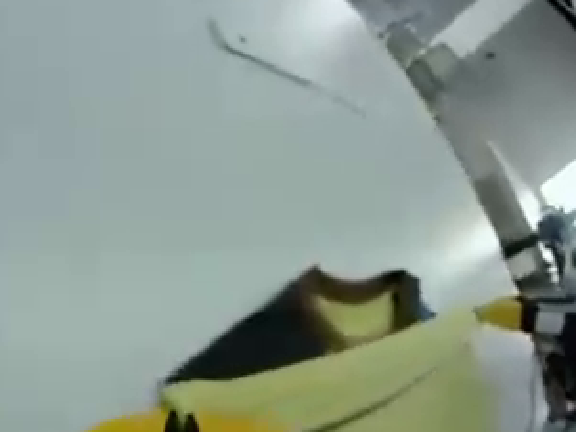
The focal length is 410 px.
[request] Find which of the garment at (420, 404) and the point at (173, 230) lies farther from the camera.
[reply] The garment at (420, 404)
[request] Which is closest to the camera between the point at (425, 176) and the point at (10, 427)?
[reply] The point at (10, 427)
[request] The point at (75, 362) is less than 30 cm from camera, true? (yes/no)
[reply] Yes
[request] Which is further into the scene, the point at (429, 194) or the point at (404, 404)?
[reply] The point at (429, 194)
